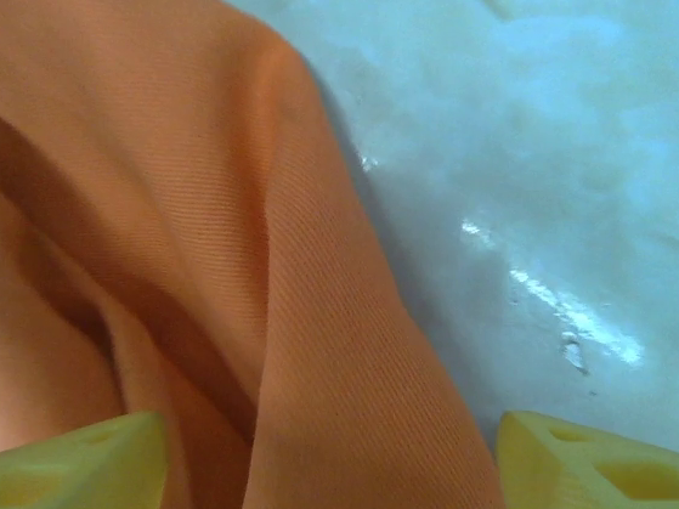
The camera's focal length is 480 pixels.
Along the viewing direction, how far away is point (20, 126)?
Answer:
around 15.3 centimetres
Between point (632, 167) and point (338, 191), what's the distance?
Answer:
around 8.9 centimetres
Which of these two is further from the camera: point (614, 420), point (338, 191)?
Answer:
point (614, 420)
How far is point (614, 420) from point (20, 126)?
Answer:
around 21.4 centimetres
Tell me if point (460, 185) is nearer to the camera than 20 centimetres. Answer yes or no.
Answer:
yes
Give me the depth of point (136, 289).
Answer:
around 15.3 centimetres
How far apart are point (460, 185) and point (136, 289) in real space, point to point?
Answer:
around 10.8 centimetres
